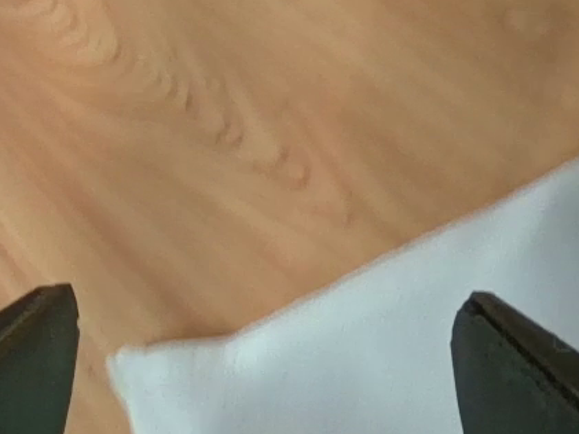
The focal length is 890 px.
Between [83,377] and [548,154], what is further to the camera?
[83,377]

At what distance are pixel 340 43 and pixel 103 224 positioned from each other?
13.8 cm

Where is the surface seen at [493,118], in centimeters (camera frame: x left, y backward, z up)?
(-4.2, -18.3, 2.0)

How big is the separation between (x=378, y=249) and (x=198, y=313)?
0.278 ft

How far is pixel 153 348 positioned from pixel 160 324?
10 millimetres

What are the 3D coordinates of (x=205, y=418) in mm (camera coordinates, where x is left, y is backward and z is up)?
(27, -282, -64)

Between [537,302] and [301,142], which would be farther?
[301,142]

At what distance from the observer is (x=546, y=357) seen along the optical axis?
0.108 meters

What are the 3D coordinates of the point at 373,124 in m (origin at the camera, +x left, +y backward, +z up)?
(-0.020, -0.209, 0.022)

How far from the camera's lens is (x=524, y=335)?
11.8 cm

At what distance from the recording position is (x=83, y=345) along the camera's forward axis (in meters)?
0.345

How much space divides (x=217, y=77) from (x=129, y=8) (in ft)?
0.170

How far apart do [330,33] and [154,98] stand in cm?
8.3

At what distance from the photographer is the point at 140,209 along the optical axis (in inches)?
11.69

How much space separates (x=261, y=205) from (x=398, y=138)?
0.055m

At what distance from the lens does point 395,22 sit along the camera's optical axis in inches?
7.87

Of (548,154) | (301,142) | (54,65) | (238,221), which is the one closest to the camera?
(548,154)

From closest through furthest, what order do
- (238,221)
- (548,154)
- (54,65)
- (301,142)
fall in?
1. (548,154)
2. (301,142)
3. (238,221)
4. (54,65)

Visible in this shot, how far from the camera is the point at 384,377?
0.709ft

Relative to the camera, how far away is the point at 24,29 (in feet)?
1.141

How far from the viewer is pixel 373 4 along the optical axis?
0.668 ft

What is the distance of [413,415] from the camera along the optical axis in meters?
0.210
